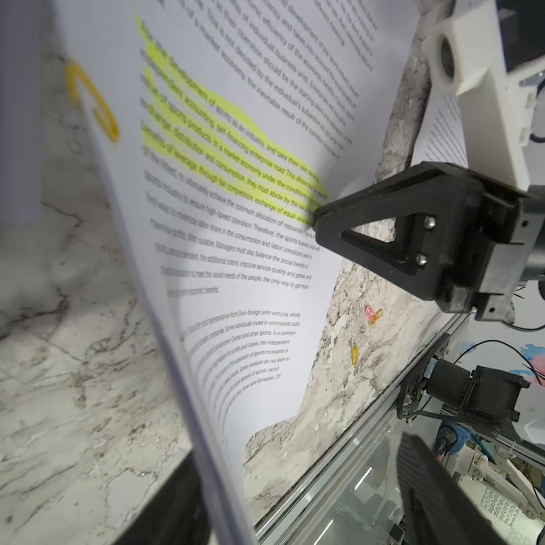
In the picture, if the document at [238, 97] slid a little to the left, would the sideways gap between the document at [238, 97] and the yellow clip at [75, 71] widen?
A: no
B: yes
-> A
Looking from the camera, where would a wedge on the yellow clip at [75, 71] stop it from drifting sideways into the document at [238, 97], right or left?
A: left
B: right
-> B
